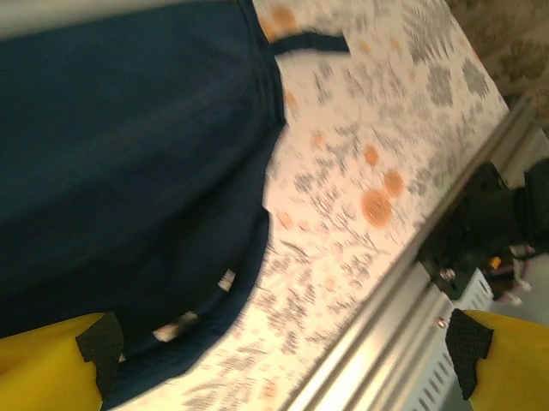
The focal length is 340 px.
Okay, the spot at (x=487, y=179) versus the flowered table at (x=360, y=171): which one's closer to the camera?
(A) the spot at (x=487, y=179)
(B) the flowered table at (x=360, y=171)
B
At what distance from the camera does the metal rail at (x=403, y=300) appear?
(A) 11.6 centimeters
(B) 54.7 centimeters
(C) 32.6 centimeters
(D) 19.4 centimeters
C
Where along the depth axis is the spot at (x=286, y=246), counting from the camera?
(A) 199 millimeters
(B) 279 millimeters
B
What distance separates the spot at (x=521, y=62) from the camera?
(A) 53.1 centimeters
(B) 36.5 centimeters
A
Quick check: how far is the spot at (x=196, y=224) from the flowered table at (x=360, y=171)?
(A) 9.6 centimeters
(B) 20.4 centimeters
B
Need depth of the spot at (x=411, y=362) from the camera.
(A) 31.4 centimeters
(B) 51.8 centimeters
A
